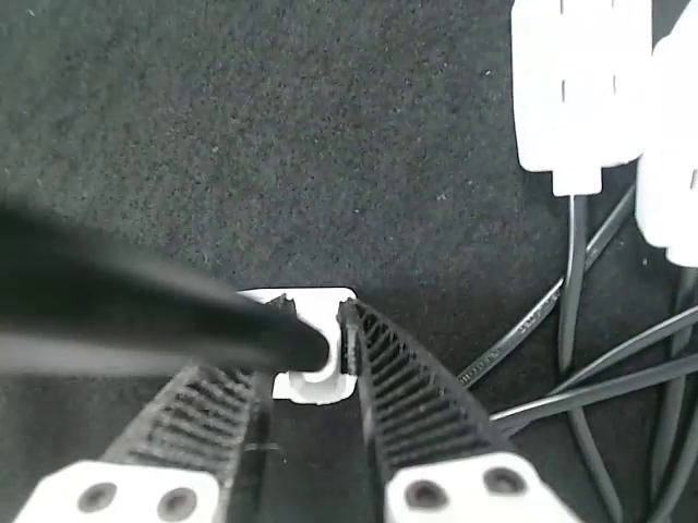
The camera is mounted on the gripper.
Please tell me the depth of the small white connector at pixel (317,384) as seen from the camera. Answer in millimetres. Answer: 122
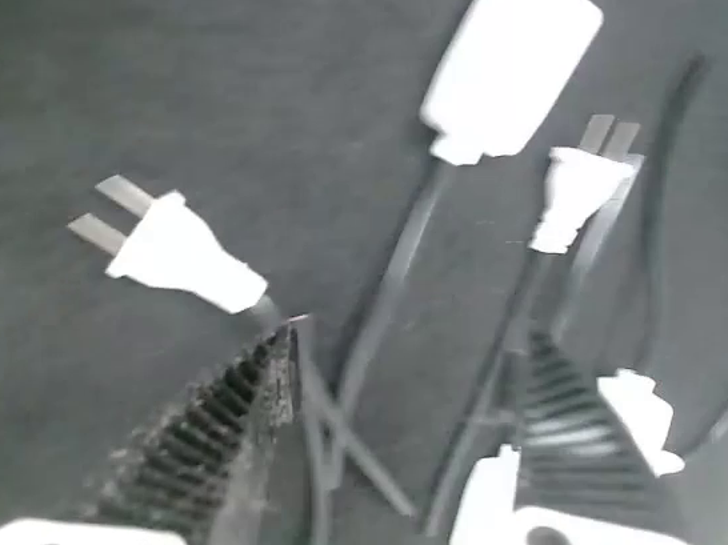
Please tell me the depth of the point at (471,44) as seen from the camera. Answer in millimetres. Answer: 198
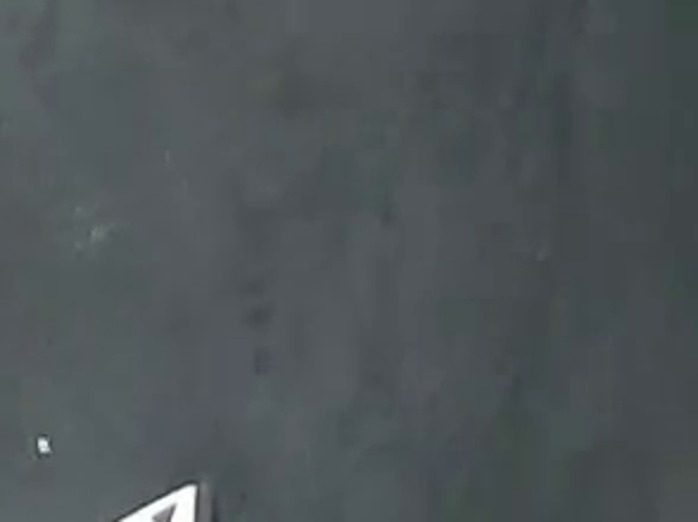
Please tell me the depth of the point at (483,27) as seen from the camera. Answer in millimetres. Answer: 232
